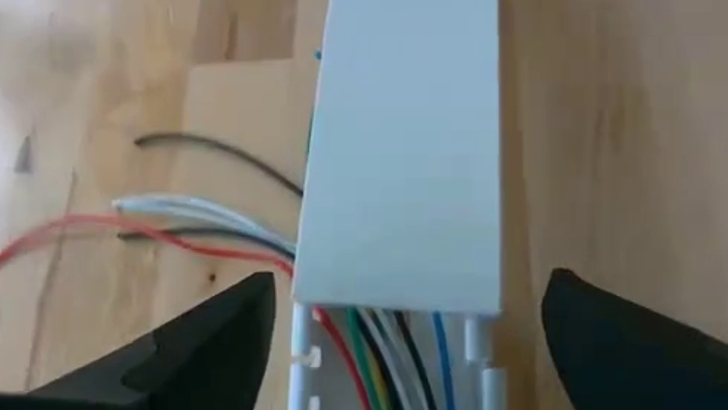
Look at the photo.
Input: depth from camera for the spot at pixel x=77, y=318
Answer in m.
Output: 0.175 m
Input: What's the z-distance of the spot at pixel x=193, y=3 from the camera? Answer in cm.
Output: 20.9 cm
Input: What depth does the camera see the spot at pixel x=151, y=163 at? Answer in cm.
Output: 18.9 cm
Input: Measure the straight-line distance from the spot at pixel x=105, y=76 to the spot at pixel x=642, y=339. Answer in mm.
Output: 217 mm
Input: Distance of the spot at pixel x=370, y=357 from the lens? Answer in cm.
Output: 15.1 cm
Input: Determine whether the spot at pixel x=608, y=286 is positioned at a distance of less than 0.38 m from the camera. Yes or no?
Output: yes
